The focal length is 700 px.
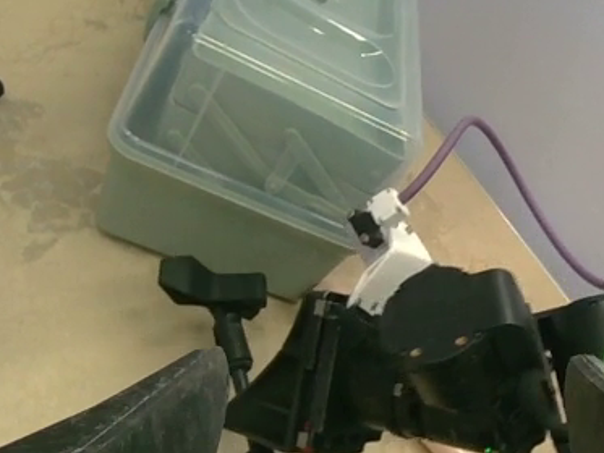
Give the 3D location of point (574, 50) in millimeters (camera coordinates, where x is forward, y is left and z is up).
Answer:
(840, -343, 223)

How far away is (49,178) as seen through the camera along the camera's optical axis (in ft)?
2.011

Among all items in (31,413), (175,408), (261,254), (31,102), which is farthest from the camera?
(31,102)

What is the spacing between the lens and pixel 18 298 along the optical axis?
53.3 cm

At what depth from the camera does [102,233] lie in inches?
23.64

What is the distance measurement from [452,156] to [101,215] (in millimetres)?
516

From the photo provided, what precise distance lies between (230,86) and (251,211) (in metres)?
0.097

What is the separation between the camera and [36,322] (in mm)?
526

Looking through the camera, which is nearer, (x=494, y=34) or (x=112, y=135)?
(x=112, y=135)

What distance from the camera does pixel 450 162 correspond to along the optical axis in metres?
0.919

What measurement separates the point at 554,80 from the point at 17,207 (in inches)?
25.09

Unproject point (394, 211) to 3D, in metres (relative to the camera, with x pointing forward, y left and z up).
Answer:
(0.431, -0.058, 0.010)

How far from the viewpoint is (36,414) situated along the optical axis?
1.588 feet

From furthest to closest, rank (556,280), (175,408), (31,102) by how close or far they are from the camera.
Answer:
(556,280), (31,102), (175,408)

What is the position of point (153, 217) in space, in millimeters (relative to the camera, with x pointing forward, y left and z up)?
(567, 111, 6)

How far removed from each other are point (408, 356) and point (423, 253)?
11.0cm

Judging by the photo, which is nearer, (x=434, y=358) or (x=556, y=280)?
(x=434, y=358)

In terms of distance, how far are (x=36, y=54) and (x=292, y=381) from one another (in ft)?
1.456

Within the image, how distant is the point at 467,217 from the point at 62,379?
0.517 m

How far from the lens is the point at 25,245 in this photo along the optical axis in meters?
0.564

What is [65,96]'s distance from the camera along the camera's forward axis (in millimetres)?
682

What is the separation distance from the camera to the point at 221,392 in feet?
0.480

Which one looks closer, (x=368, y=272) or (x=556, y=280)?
(x=368, y=272)
